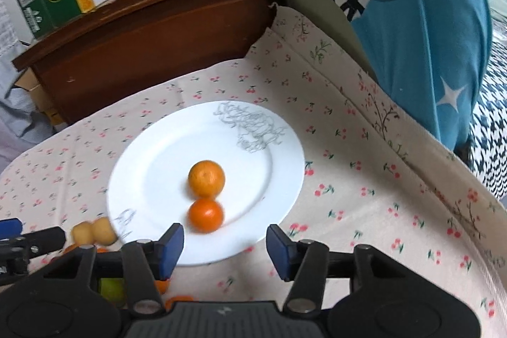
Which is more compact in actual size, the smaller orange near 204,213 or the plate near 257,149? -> smaller orange
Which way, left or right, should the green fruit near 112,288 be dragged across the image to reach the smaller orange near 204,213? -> right
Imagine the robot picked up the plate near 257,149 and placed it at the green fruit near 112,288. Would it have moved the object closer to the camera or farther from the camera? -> closer
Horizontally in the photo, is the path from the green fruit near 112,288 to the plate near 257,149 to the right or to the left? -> right
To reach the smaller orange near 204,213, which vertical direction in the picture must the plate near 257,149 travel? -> down
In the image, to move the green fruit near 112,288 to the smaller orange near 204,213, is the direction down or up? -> up
